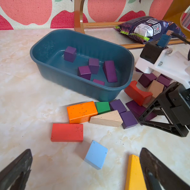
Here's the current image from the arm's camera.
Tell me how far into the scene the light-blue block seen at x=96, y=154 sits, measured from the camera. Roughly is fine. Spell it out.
seventeen centimetres

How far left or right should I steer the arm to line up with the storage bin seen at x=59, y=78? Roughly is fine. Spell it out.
left: six centimetres

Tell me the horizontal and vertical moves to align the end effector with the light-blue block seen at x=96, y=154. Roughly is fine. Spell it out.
right: two centimetres; down: seven centimetres

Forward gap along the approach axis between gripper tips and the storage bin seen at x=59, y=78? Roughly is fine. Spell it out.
eighteen centimetres

